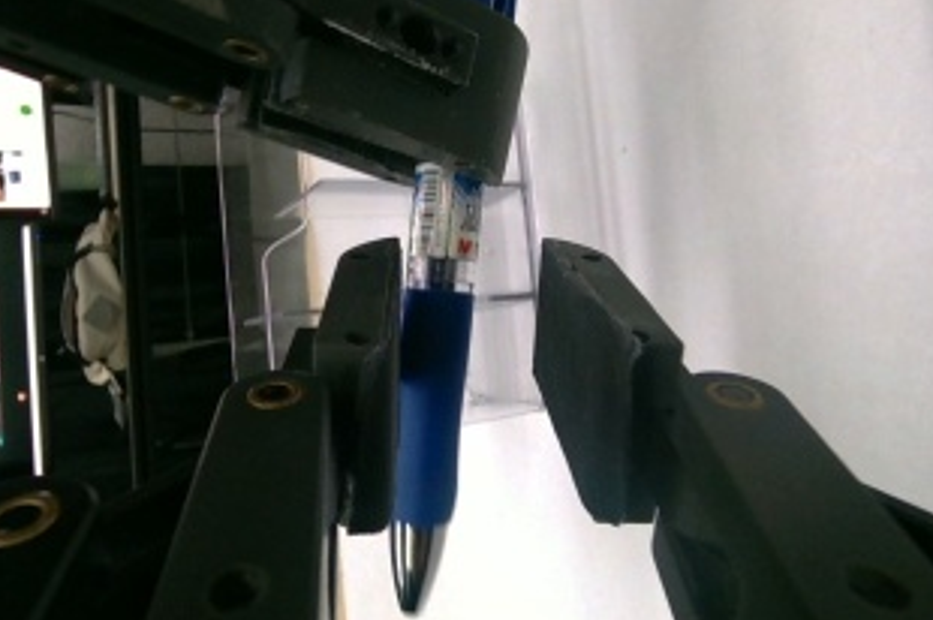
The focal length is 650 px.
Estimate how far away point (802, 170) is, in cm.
15.1
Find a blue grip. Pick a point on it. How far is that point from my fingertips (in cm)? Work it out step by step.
Where the fingertips would meet: at (487, 326), depth ≈ 11.2 cm
Blue grip: at (434, 314), depth ≈ 10.1 cm
Forward = object depth - fingertip depth = 10.1 - 11.2 = -1.1 cm
Right of the fingertips ≈ -0.9 cm
Down from the fingertips ≈ -0.3 cm
Straight-line distance = √(forward² + right² + down²) = √((-1.1)² + (-0.9)² + (-0.3)²) = 1.5 cm
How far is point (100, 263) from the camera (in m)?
0.995
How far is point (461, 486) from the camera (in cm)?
31.3
